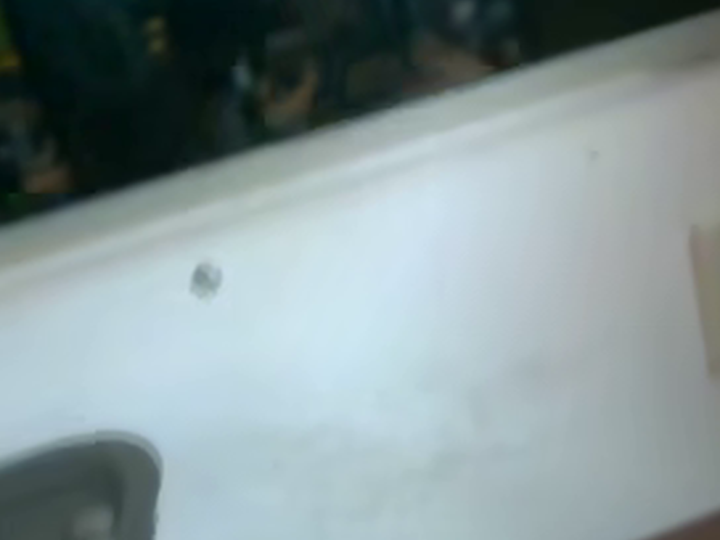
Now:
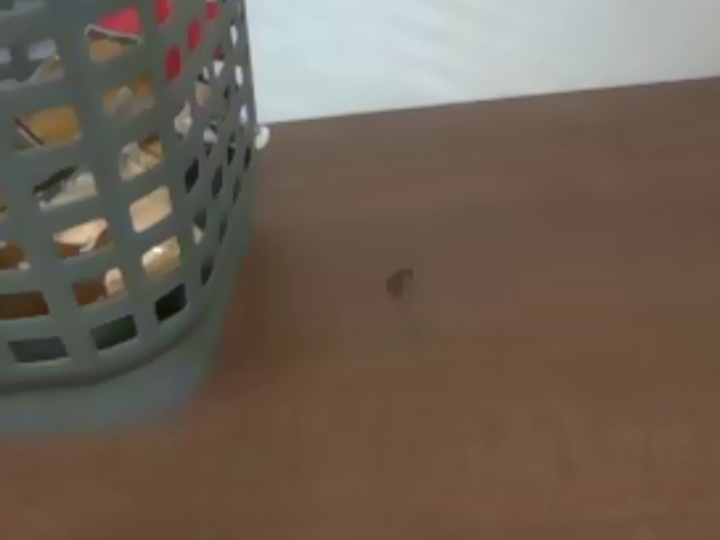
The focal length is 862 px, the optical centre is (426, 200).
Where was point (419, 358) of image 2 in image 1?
out of view
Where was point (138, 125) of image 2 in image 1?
out of view
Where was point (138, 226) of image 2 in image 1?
out of view
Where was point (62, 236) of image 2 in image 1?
out of view
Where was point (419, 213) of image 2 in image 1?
out of view
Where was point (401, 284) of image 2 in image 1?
out of view
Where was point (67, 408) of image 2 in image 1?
out of view
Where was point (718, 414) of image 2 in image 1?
out of view
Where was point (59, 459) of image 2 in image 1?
out of view
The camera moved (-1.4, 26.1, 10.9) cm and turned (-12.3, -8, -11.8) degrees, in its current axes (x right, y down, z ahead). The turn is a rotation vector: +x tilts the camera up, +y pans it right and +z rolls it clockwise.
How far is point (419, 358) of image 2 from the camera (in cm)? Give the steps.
Same point in image 1: out of view, so can't triangulate
Depth ≈ 38.1 cm
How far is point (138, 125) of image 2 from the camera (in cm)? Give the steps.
Same point in image 1: out of view, so can't triangulate
Depth ≈ 32.3 cm
